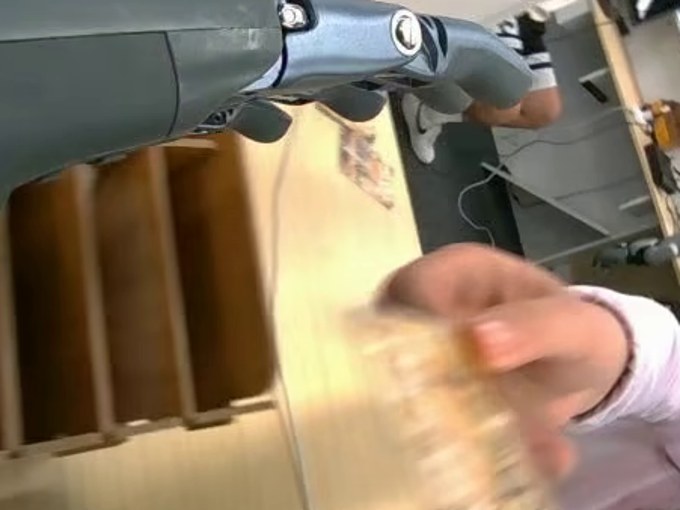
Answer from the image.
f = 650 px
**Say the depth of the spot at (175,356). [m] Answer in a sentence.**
The spot at (175,356) sits 0.220 meters from the camera.

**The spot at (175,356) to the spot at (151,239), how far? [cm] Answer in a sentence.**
The spot at (175,356) and the spot at (151,239) are 4.2 centimeters apart.

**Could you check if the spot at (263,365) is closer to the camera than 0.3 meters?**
yes

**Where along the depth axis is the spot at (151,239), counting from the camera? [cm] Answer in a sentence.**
The camera is separated from the spot at (151,239) by 23.1 centimeters.

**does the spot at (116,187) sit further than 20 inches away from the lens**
no

